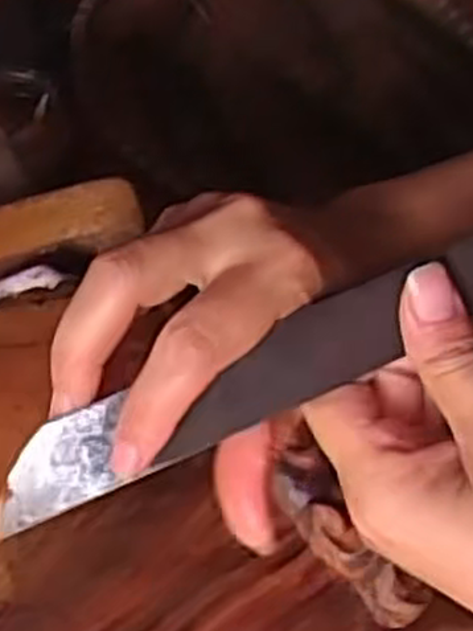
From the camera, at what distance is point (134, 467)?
0.940ft

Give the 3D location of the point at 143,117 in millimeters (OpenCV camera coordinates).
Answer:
(-70, -150, 743)

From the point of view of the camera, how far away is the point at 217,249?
0.292m

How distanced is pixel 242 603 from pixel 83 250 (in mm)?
226

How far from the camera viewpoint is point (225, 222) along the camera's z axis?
0.296 m

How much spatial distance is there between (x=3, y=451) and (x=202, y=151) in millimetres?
440

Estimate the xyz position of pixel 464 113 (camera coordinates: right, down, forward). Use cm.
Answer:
(18.2, -16.2, 79.6)

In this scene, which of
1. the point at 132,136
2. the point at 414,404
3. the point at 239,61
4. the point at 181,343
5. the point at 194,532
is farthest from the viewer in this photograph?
the point at 239,61

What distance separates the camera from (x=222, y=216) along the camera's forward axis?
29.7cm

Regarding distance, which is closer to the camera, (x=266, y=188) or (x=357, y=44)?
(x=266, y=188)

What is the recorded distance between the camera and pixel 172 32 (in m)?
0.807

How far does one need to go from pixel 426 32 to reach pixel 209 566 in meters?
0.615

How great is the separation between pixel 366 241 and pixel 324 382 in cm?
6.4

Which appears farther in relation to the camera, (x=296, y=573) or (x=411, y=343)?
(x=296, y=573)

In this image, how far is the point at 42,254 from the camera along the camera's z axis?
1.641 ft

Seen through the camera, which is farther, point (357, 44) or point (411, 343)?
point (357, 44)

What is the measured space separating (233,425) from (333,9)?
0.618 metres

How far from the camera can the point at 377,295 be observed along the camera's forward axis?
293 mm

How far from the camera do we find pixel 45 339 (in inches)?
14.46

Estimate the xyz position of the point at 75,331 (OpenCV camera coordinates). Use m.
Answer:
(-0.045, 0.004, 0.280)

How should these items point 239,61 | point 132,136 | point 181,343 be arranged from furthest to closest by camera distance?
point 239,61 → point 132,136 → point 181,343

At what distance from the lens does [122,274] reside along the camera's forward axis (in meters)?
0.278

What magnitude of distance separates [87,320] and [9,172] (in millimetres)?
300
